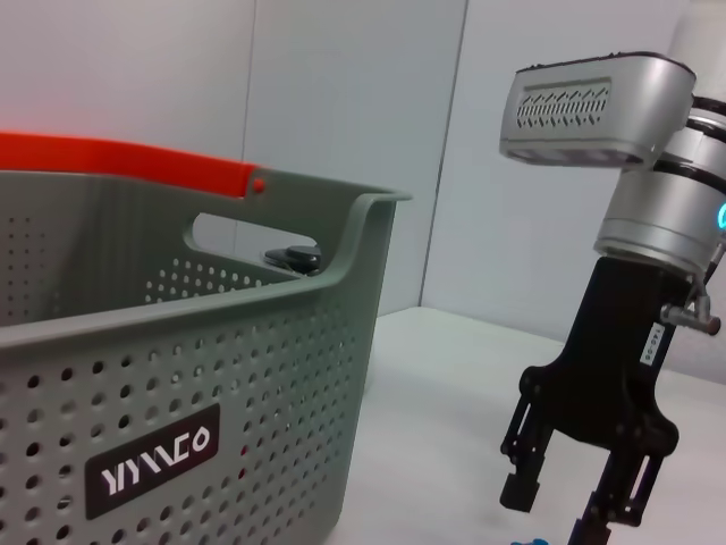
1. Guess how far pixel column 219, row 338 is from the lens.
approx. 0.255 m
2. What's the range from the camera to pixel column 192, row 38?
approx. 0.541 m
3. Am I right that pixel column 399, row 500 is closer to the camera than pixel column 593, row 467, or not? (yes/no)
yes
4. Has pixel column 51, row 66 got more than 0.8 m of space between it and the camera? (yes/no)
no
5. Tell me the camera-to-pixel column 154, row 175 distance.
approx. 0.480 m
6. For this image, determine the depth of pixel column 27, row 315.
approx. 0.462 m
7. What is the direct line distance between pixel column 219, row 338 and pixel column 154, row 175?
approx. 0.259 m
